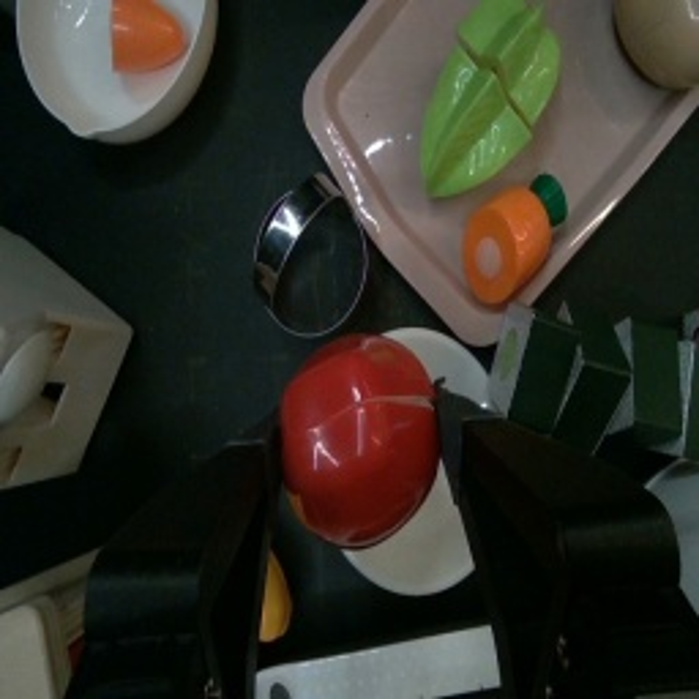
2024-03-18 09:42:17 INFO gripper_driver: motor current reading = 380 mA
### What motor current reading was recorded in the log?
380 mA

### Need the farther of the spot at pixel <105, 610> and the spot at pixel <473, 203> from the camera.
The spot at pixel <473, 203>

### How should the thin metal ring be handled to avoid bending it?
Grip its band gently, without squeezing hard.

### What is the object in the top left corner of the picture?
A white bowl.

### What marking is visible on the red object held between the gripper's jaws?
A thin, pale line runs across its glossy red surface.

